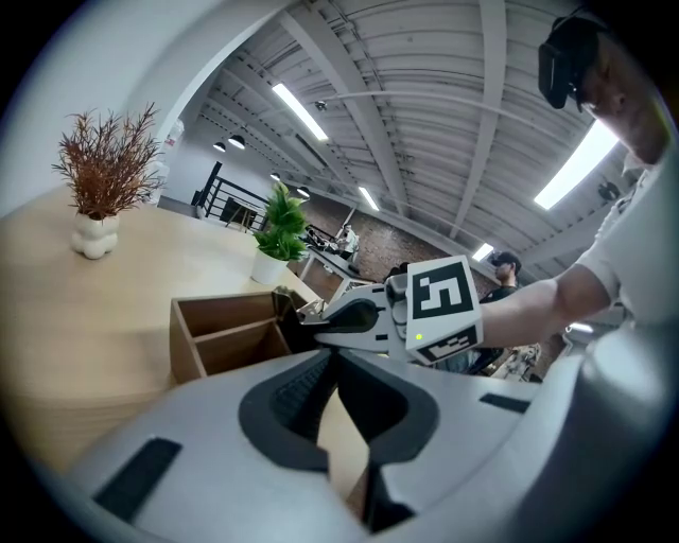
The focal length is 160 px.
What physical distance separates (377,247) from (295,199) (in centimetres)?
475.4

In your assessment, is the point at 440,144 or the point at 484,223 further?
the point at 484,223

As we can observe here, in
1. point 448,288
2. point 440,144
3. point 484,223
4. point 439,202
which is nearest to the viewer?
point 448,288

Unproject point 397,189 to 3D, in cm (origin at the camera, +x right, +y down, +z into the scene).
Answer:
(139.5, -195.2, 341.3)

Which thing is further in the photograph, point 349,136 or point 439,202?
point 439,202

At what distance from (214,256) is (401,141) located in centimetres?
308.2

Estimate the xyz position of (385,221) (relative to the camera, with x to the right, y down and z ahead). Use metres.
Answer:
(1.491, -1.596, 4.796)

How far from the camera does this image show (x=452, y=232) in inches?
141.30

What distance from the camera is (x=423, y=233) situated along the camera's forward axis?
4.390m

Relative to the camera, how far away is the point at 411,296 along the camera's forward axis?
0.147 meters

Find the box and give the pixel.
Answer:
(223,328)

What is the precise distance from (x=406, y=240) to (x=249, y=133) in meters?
6.329

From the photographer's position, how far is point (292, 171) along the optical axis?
196.24 inches

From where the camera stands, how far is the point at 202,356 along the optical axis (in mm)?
111

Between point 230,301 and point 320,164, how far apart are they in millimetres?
5027

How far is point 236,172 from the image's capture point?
175.49 inches

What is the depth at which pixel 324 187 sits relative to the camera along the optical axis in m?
5.150

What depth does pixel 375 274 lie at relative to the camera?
16.316ft
